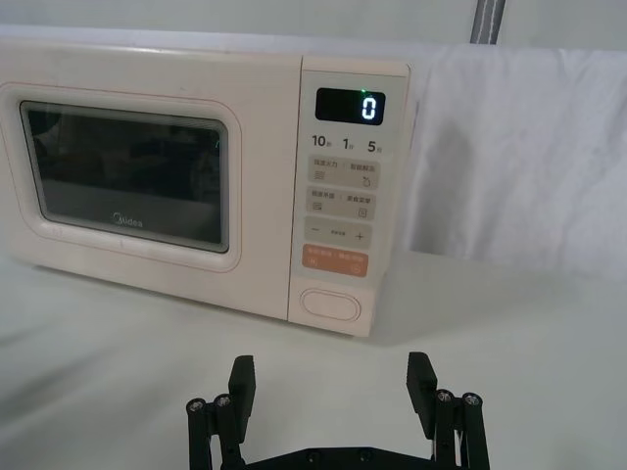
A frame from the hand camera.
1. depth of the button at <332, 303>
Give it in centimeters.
Approx. 35.8 cm
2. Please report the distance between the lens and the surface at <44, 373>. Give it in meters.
Approx. 0.311 m
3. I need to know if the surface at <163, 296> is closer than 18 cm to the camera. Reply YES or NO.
NO
